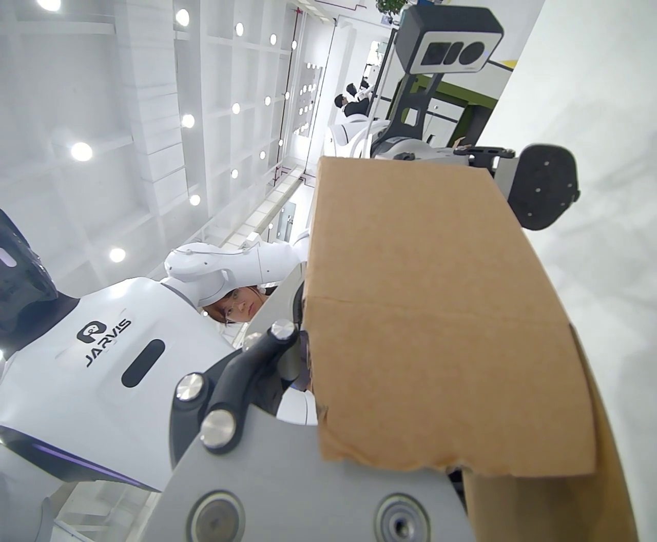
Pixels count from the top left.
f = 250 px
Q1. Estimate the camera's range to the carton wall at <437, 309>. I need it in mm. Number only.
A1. 67

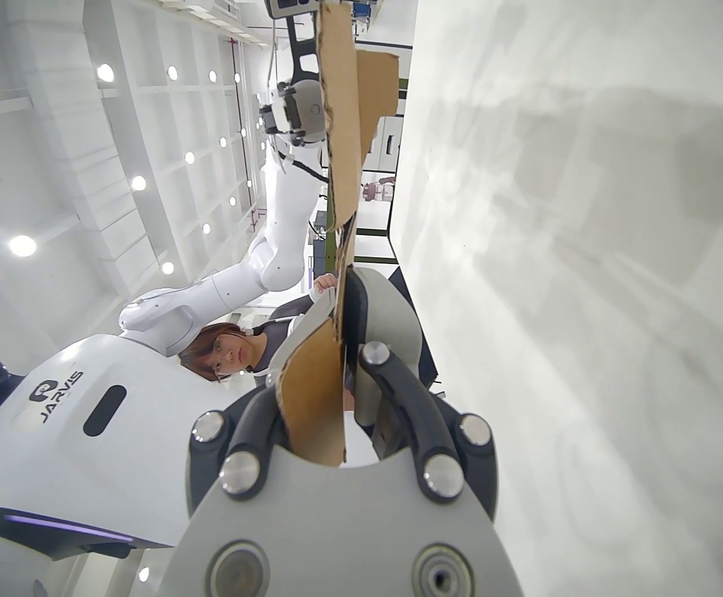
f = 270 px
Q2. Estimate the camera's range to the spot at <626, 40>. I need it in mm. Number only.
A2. 114

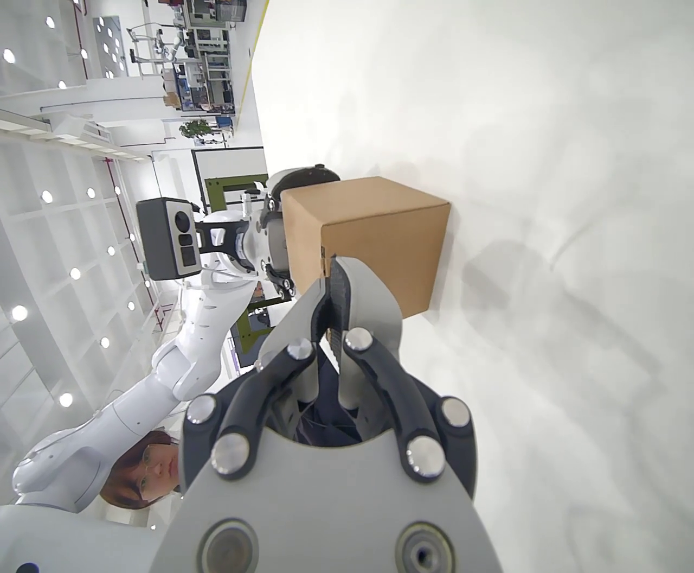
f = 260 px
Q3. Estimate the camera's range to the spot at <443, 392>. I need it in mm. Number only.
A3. 188

